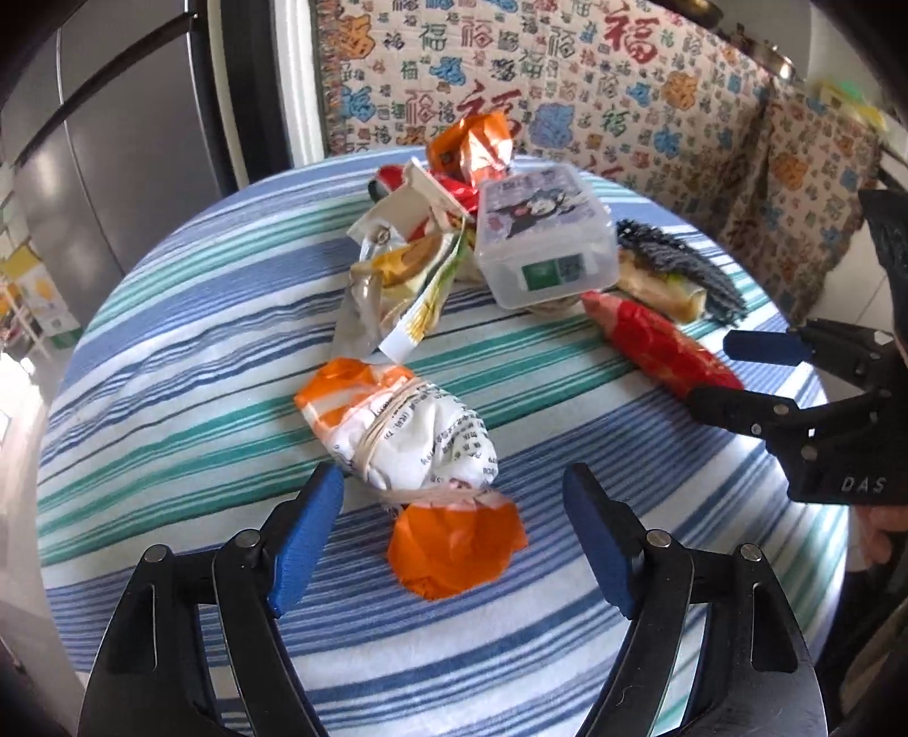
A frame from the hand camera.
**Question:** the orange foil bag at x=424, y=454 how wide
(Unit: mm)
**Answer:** 41 millimeters

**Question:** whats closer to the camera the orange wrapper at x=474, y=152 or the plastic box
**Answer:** The plastic box

